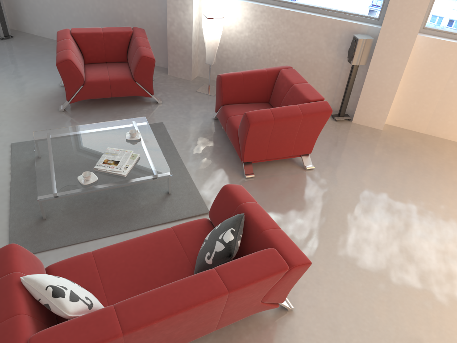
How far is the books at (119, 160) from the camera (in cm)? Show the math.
Edge pixels: (93, 169), (139, 154)
Actual span: about 45.4 cm
Span in pixels = sqrt((139 - 93)^2 + (169 - 154)^2) = 48 px
Focal length: about 400 px
Depth = focal length * actual span / span in pixels = 400 * 45.4 / 48 = 378.3 cm
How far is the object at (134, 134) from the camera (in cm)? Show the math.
Edge pixels: (125, 135), (140, 135)
Actual span: about 15.5 cm
Span in pixels = 140 - 125 = 15 px
Depth = focal length * actual span / span in pixels = 400 * 15.5 / 15 = 413.3 cm
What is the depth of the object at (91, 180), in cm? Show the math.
Edge pixels: (79, 181), (96, 176)
Actual span: about 16.4 cm
Span in pixels = sqrt((96 - 79)^2 + (181 - 176)^2) = 18 px
Depth = focal length * actual span / span in pixels = 400 * 16.4 / 18 = 364.4 cm
